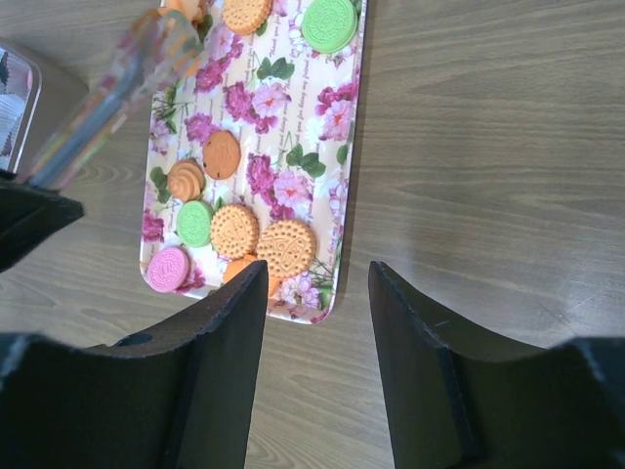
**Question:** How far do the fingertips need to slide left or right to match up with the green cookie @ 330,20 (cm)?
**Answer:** Right: 1.2 cm.

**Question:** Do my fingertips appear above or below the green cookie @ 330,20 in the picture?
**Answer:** Below.

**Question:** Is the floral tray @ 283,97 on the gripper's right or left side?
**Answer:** Left.

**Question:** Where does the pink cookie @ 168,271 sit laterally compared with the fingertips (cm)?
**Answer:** Left: 14.0 cm.

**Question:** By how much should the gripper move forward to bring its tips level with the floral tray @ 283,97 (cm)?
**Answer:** Roughly 21.2 cm.

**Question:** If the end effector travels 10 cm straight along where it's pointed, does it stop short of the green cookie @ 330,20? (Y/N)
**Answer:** Y.

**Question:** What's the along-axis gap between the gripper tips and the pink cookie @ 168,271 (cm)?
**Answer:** Roughly 12.2 cm.

